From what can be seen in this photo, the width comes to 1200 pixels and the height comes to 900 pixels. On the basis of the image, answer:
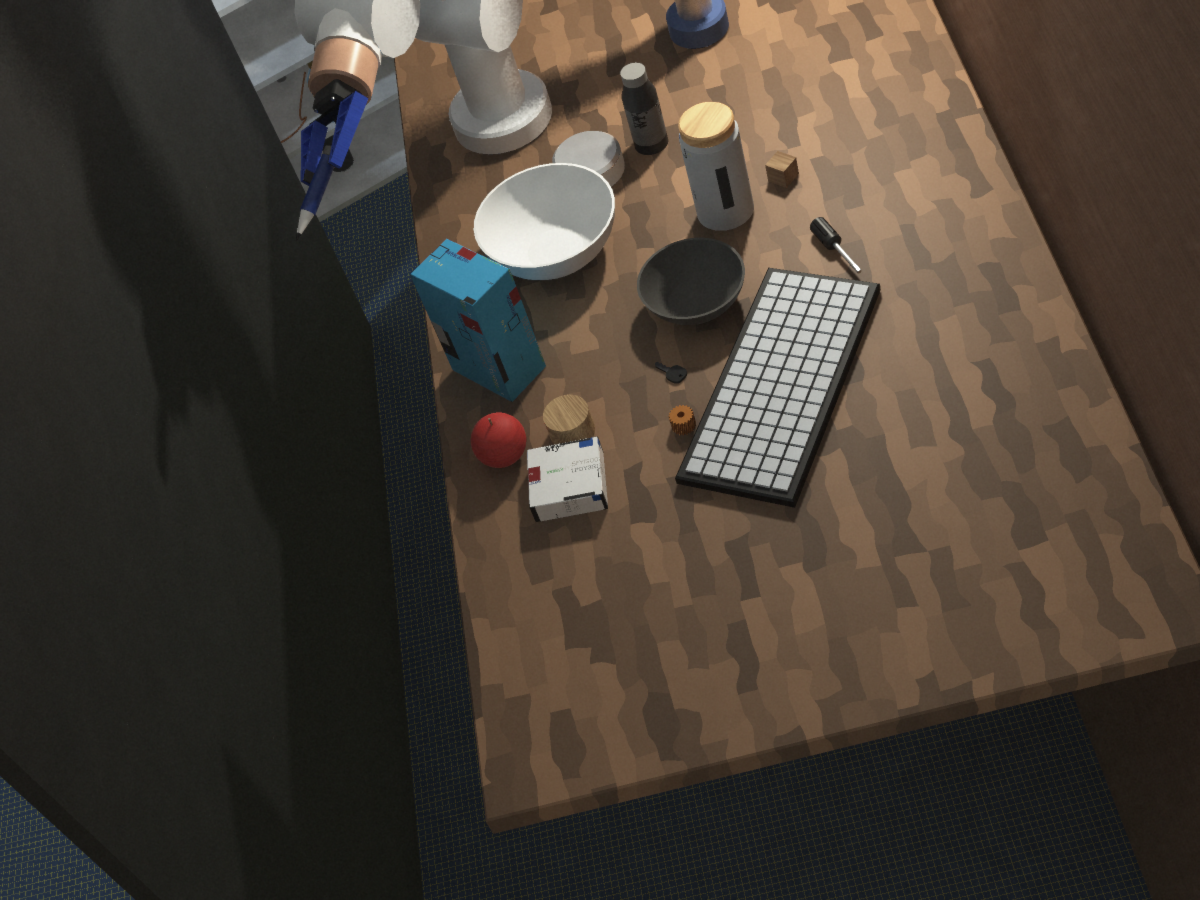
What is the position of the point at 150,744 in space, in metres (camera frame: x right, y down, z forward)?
(-0.437, 0.286, 1.632)

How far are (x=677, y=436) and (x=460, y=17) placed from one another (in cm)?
58.1

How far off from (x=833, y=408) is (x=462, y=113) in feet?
2.24

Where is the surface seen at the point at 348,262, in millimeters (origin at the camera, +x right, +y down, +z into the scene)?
(-514, -383, 3430)

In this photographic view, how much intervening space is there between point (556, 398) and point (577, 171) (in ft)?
1.08

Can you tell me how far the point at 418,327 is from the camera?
3273 mm

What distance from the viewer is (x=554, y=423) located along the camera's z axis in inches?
70.51

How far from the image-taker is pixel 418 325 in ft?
10.75

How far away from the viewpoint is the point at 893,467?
1703mm

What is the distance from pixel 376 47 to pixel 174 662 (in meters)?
0.72

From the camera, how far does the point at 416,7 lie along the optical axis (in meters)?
1.95

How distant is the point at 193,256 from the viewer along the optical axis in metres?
2.21

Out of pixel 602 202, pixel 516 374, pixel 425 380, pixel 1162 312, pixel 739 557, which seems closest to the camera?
pixel 1162 312

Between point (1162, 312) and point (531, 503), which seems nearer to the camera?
point (1162, 312)

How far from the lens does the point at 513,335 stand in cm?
181.8

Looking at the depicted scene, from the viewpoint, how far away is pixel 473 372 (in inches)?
73.96

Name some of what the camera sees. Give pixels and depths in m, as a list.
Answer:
- box [479, 319]: 1.761 m
- bowl [691, 280]: 1.915 m

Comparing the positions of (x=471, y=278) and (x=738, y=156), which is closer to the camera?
(x=471, y=278)
